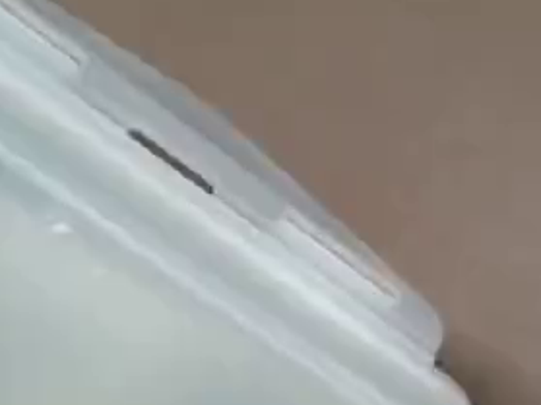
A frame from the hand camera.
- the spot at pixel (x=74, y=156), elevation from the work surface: 121 millimetres
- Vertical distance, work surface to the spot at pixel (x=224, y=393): 27 millimetres
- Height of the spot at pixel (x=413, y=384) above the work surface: 128 millimetres
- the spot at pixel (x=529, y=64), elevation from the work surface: 0 millimetres
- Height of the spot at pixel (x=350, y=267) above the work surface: 106 millimetres
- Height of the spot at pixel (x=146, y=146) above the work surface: 111 millimetres
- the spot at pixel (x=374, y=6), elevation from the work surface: 0 millimetres
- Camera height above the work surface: 290 millimetres
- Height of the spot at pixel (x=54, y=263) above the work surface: 26 millimetres
